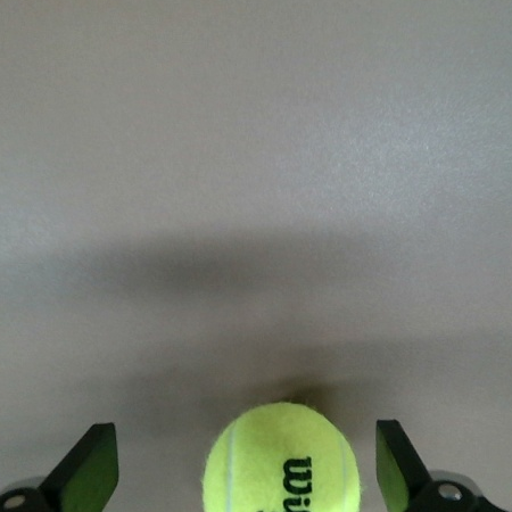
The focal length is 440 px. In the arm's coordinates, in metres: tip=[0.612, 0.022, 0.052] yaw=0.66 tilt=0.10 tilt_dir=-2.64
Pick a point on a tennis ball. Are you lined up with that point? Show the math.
Tennis ball: pixel (280, 471)
Spot straight below the gripper: (252, 411)
Offset right in the image ≈ 0.013 m
Offset up in the image ≈ -0.016 m
Image right, in the arm's axes = (cos(yaw), sin(yaw)) = (cos(0.66), sin(0.66)) = (0.790, 0.613)
Image up, in the arm's axes = (-sin(yaw), cos(yaw)) = (-0.613, 0.790)
Move = offset right × image right + offset up × image up = 0.013 × (0.790, 0.613) + (-0.016) × (-0.613, 0.790) = (0.020, -0.005) m
Target = tip + move = (0.612, 0.022) + (0.020, -0.005) = (0.632, 0.017) m
Length of the move = √(0.020² + (-0.005)²) = 0.021 m
Lined up (within 0.02 m)? 0.021 ≥ 0.02, so no
